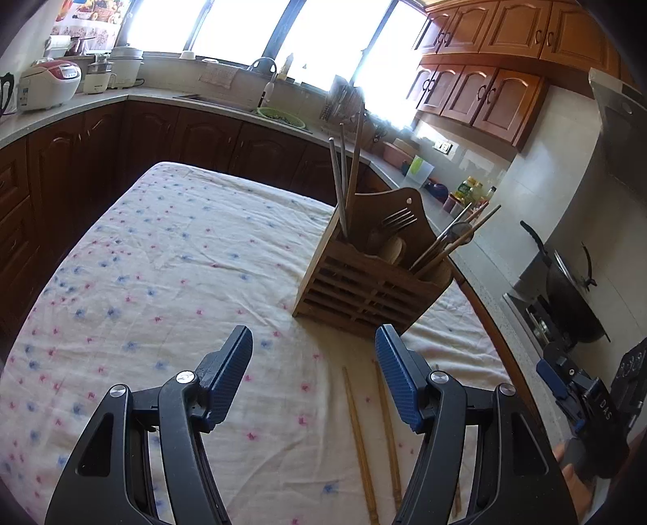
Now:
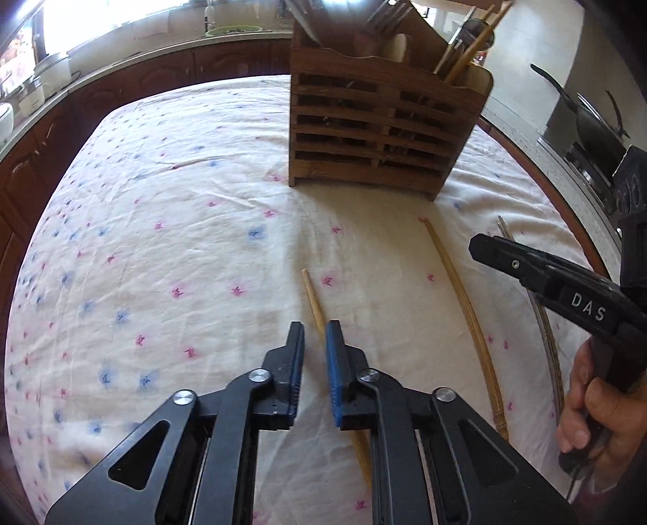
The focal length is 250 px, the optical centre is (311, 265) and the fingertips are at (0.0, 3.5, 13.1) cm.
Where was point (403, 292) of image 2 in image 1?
[348, 405]
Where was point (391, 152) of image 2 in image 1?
[366, 314]
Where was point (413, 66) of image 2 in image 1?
[399, 267]
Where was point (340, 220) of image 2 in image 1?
[320, 350]
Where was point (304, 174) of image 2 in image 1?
[305, 312]
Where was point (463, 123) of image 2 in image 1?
[421, 305]
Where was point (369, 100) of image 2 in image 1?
[363, 282]
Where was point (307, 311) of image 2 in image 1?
[288, 403]
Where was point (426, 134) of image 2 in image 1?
[393, 308]
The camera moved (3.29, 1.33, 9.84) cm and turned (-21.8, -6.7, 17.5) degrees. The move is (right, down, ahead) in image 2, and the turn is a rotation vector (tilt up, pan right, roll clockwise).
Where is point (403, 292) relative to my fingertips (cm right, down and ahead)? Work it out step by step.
Match in image 1: (348, 405)
Lens distortion: too large to triangulate
Depth ≈ 15.7 cm
Right of the camera ≈ 6.1 cm
Down from the camera ≈ 1.8 cm
Offset = (right, down, depth) - fingertips = (6.1, 1.8, 15.7) - (0.0, 3.5, 13.1) = (6.1, -1.7, 2.6) cm
Would the fingertips close on that exact spot? no
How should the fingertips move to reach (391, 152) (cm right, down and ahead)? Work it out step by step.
Match in image 1: (366, 314)
Lens distortion: too large to triangulate
Depth ≈ 17.6 cm
Right of the camera ≈ 6.3 cm
Down from the camera ≈ -8.9 cm
Offset = (right, down, depth) - fingertips = (6.3, -8.9, 17.6) - (0.0, 3.5, 13.1) = (6.3, -12.4, 4.5) cm
Would the fingertips close on that exact spot? no
